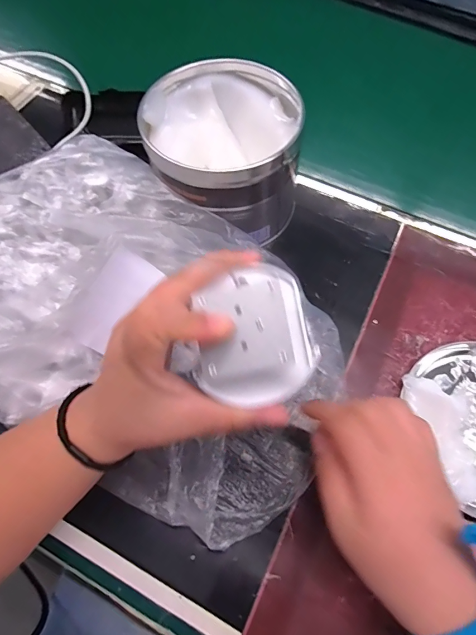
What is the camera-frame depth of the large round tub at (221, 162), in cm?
34.3
